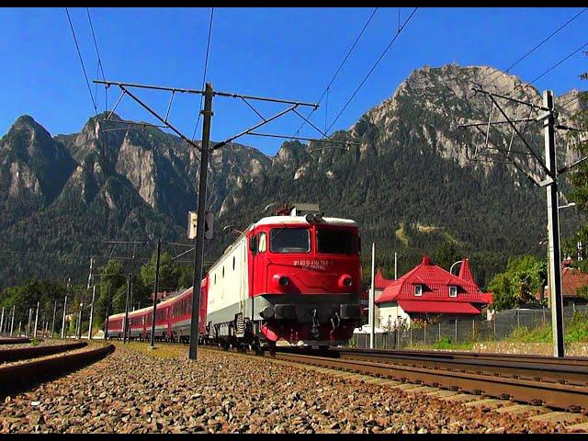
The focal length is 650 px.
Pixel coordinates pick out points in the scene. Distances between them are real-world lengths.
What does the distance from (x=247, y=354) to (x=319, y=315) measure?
4.65 metres

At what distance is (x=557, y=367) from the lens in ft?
37.5

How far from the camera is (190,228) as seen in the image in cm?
1914

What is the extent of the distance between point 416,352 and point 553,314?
443cm

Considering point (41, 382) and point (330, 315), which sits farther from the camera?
point (330, 315)

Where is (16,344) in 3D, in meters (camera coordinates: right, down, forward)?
(-17.58, 7.88, 41.38)

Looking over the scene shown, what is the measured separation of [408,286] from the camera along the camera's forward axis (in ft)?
207

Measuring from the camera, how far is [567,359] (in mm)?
15375

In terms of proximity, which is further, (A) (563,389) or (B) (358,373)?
(B) (358,373)

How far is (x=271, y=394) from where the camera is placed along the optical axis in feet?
28.2

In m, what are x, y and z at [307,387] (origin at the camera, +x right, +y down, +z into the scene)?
(0.19, 2.43, 9.53)

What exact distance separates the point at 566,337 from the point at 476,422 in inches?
917

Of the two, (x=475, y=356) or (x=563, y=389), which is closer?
(x=563, y=389)

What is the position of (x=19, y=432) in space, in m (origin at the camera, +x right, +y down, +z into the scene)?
(-2.48, 1.92, 5.92)

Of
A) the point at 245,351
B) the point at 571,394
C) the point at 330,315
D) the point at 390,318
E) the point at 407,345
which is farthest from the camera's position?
the point at 390,318

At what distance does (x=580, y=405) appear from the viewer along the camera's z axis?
6.68m

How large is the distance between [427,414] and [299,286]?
31.6ft

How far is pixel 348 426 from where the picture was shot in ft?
20.0

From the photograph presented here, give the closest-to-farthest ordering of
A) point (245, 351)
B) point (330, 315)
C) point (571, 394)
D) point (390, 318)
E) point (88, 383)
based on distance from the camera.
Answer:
point (571, 394) < point (88, 383) < point (330, 315) < point (245, 351) < point (390, 318)

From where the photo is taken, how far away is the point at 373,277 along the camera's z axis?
126ft

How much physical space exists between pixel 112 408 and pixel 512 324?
27976 mm

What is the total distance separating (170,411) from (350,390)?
303 cm

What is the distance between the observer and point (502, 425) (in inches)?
239
